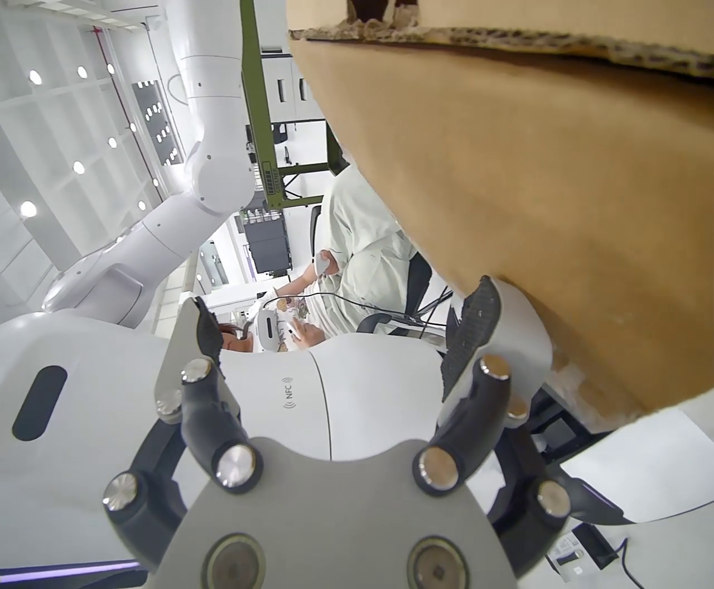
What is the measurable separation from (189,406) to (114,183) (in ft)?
24.645

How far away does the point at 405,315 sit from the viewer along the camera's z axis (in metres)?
0.723

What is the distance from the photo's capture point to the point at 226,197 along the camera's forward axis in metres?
0.423

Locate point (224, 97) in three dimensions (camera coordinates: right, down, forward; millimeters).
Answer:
(-178, -270, 367)

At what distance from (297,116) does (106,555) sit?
77.69 inches

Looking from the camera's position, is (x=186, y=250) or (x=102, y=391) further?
(x=186, y=250)

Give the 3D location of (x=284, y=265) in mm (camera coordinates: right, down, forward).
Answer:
(-1514, -448, 6251)

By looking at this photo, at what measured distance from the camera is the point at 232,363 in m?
0.330

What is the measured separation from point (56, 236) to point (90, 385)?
238.43 inches

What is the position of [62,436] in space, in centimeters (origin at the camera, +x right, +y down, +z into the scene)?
(-23.7, 12.6, 19.9)

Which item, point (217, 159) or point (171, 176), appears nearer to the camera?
point (217, 159)

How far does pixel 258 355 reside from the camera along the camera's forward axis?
36.3 cm

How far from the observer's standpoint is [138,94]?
17.427 feet

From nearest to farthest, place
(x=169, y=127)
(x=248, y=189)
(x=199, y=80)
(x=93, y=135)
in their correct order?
(x=199, y=80)
(x=248, y=189)
(x=93, y=135)
(x=169, y=127)

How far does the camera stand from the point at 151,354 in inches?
11.39

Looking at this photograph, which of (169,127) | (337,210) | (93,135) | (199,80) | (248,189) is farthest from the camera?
(169,127)

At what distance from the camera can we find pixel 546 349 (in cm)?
7.4

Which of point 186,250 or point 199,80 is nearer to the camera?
point 199,80

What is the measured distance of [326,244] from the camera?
2.515ft

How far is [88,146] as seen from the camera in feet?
15.473

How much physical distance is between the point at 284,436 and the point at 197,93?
45.5 cm

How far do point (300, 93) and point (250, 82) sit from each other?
1130 mm

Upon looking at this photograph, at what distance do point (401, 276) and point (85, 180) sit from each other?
673.0cm
